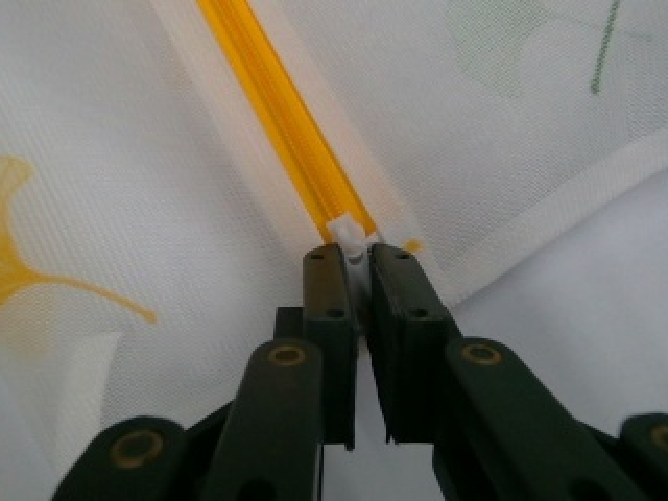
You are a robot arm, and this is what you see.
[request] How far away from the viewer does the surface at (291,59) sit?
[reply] ~129mm
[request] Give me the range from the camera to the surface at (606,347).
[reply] ~134mm
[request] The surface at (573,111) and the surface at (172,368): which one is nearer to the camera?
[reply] the surface at (172,368)
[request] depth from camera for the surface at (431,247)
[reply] ~120mm
